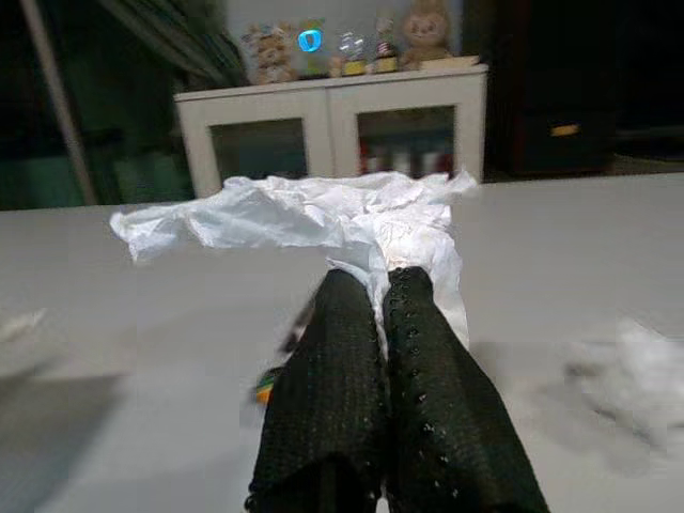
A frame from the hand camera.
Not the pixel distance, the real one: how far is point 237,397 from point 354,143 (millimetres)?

868 mm.

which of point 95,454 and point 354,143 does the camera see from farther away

Point 354,143.

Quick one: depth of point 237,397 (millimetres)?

239 mm.

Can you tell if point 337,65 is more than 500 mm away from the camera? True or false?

True.

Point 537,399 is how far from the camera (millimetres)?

218 mm.

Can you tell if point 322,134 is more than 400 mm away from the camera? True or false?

True.

